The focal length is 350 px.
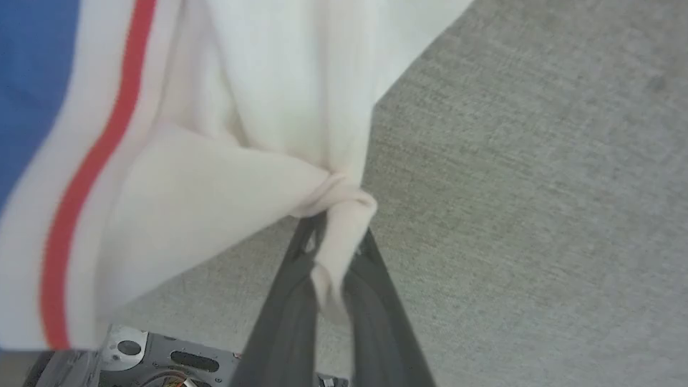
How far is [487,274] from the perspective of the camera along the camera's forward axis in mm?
104

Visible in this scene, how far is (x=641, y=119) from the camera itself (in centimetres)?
8.2

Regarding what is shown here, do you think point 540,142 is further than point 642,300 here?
No

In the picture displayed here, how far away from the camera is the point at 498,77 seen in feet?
0.25

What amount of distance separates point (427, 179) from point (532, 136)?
25 millimetres

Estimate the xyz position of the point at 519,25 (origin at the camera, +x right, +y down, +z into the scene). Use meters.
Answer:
(0.035, -0.033, 0.071)

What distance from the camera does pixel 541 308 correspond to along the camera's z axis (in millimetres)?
112

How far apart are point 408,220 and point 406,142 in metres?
0.02

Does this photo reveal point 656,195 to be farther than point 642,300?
No

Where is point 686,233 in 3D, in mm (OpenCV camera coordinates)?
(94, 11, 101)

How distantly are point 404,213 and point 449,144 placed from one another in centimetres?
2.1

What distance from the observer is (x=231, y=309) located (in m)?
0.12

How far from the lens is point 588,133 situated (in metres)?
0.08

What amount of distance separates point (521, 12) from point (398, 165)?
4.0 centimetres

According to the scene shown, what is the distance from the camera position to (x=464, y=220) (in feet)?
0.31

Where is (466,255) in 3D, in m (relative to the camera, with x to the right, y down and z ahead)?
(0.033, 0.017, 0.100)

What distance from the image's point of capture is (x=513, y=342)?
4.70 inches

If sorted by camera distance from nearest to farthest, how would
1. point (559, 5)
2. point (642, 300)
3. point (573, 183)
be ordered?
point (559, 5) → point (573, 183) → point (642, 300)

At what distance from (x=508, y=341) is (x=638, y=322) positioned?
0.04 m

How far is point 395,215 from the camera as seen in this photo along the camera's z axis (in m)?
0.09

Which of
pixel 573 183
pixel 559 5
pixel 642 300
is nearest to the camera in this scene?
pixel 559 5

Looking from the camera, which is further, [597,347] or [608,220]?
[597,347]
